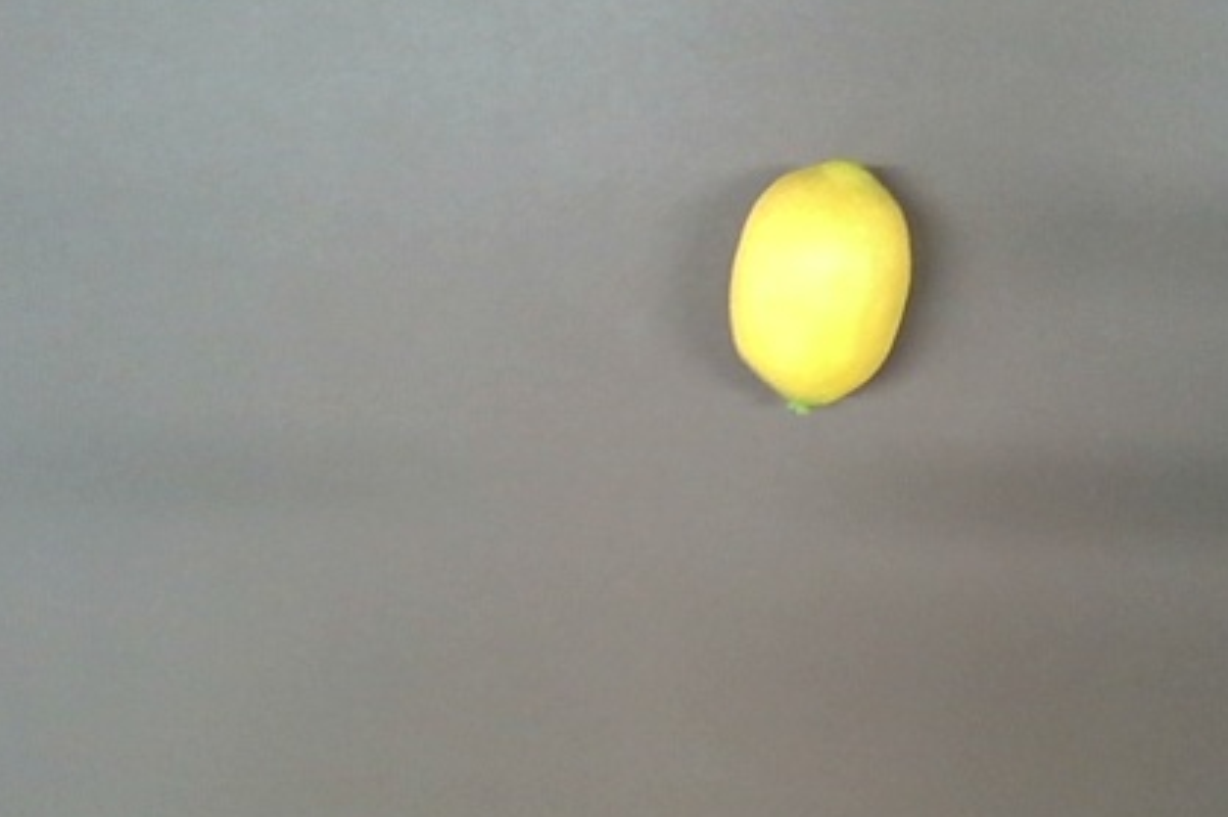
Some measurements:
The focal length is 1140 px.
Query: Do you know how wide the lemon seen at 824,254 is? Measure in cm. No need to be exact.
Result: 6 centimetres
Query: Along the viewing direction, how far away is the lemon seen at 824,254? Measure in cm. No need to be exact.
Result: 38 centimetres
